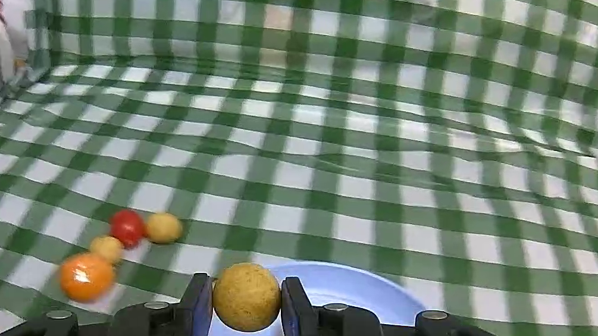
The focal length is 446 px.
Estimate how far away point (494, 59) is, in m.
0.515
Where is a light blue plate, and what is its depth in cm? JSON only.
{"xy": [347, 283], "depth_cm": 31.7}
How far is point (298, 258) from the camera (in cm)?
35.8
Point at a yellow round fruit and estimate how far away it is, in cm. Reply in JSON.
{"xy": [247, 297], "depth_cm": 13.7}
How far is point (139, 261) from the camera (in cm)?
35.8
